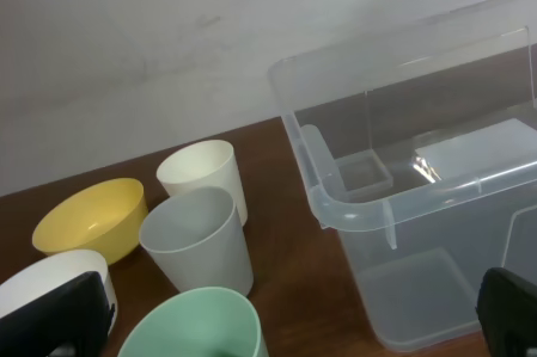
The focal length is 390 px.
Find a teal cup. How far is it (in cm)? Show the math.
Position in the image: (199, 332)
Edges: (135, 327), (260, 327)
Size in the image = 260 - 135 = 125 px
Physical size ≈ 7.0 cm
Distance = focal length × physical size / size in the image = 390 × 7.0 / 125 = 21.8 cm
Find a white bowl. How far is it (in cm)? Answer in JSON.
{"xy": [55, 270], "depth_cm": 35.6}
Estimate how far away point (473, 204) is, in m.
0.188
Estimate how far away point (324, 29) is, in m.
0.578
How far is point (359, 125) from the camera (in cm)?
43.7
